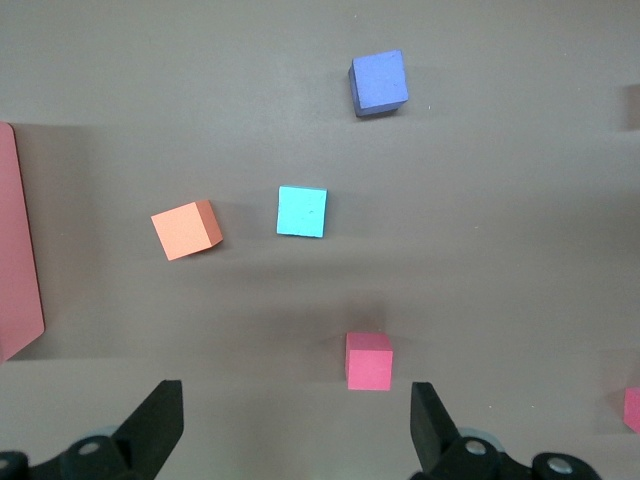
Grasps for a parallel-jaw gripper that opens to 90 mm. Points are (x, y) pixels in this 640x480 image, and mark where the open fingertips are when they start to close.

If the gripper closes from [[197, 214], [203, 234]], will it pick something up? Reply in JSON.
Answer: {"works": false, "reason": "too_narrow"}

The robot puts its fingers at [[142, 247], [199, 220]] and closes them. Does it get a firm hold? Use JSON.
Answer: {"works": false, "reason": "finger_hits_object"}

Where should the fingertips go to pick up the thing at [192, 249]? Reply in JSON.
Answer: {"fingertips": [[182, 197], [201, 257]]}

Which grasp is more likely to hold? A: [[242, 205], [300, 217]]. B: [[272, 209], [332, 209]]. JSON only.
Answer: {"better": "B", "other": "finger_hits_object"}

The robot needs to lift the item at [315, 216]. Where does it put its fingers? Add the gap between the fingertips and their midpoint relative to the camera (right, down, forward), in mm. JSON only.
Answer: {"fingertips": [[273, 207], [331, 212]], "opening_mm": 78, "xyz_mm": [-27, -45, 511]}

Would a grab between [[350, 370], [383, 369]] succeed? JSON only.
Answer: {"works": false, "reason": "too_narrow"}

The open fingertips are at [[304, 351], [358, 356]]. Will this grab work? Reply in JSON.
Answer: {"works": false, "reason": "finger_hits_object"}

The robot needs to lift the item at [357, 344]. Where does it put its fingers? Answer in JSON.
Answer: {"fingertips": [[340, 359], [394, 360]]}

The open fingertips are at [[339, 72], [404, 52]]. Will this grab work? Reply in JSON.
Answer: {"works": true}

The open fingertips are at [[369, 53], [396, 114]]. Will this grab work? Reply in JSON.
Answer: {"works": true}

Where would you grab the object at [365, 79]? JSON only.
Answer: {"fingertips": [[345, 91], [408, 80]]}

